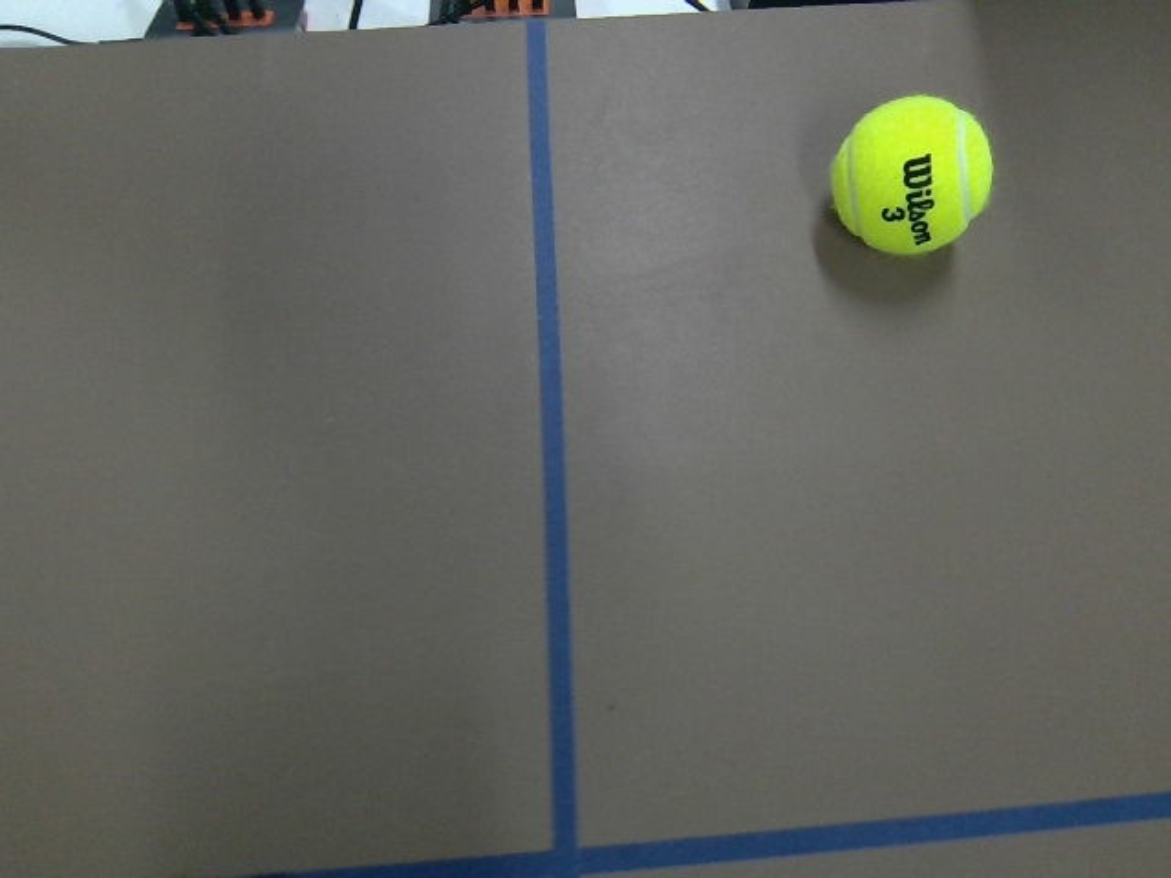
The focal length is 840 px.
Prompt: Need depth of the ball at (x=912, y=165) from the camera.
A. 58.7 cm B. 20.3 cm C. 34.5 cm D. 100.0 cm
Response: C.

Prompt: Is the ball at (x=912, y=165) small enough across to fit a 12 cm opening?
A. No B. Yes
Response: B.

